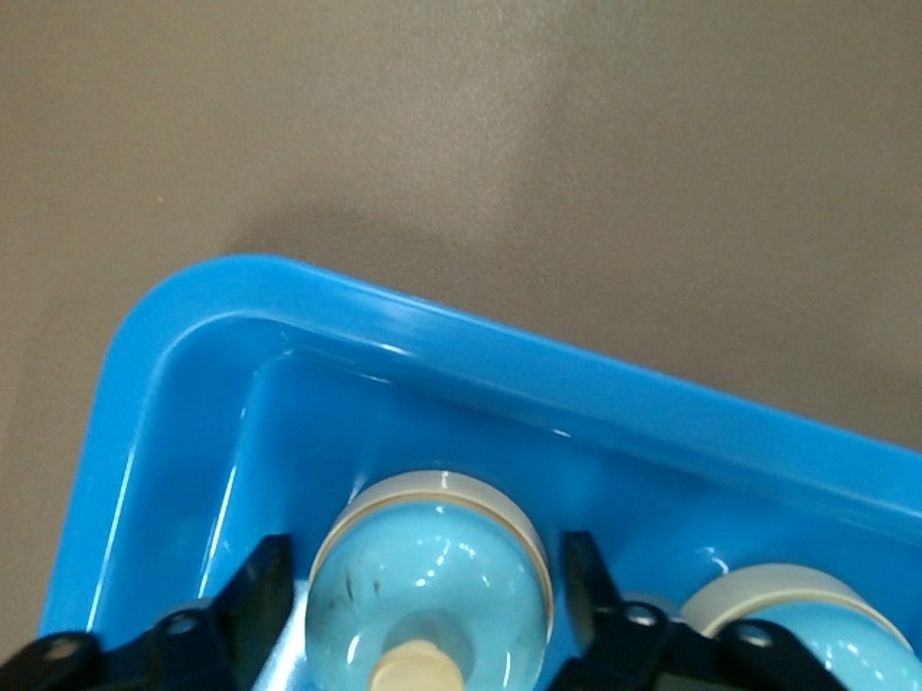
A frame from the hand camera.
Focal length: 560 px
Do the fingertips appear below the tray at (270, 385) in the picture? yep
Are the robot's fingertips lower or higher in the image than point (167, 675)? higher
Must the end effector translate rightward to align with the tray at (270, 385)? nope
